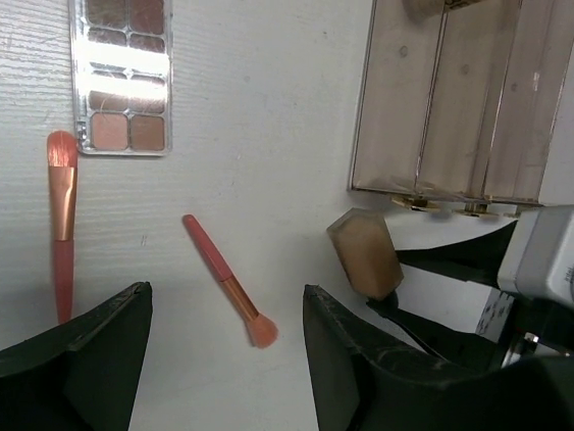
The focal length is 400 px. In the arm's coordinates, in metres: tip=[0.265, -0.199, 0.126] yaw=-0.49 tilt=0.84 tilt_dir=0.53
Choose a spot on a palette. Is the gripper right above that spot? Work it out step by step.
Palette: pixel (121, 41)
Spot straight below the gripper: (139, 243)
Offset right in the picture: about -0.007 m
Offset up in the picture: about 0.113 m
Picture right, in the arm's axes = (cos(yaw), sin(yaw)) = (cos(-0.49), sin(-0.49)) = (0.882, -0.471)
Picture up, in the arm's axes = (-sin(yaw), cos(yaw)) = (0.471, 0.882)
Move = offset right * picture right + offset up * picture up = -0.007 * (0.882, -0.471) + 0.113 * (0.471, 0.882) = (0.047, 0.103) m
New position = tip + move = (0.265, -0.199) + (0.047, 0.103) = (0.312, -0.096) m
Length of the move = sqrt(0.047^2 + 0.103^2) = 0.113 m
Lined up (within 0.02 m)? 0.113 >= 0.02, so no
